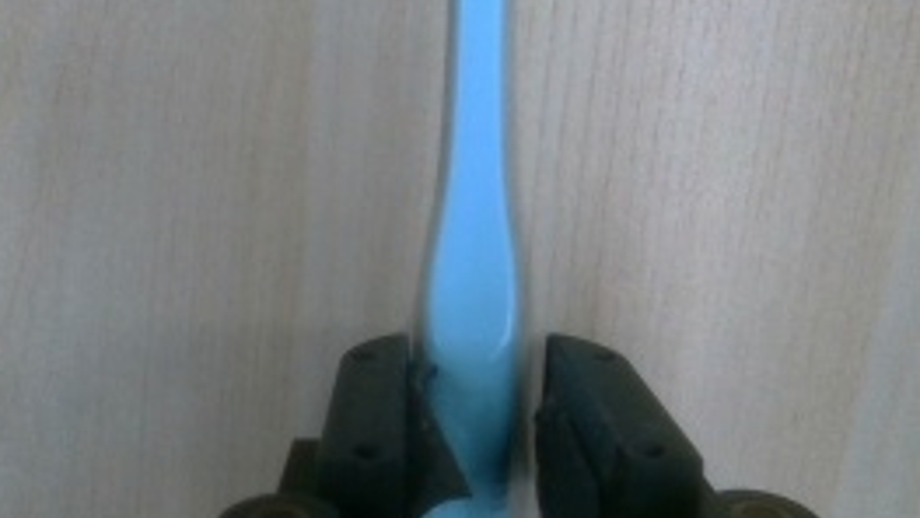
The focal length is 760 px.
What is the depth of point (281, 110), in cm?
10.7
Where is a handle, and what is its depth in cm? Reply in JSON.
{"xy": [470, 190], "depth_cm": 10.7}
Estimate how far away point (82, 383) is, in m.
0.118
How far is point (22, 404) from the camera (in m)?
0.119
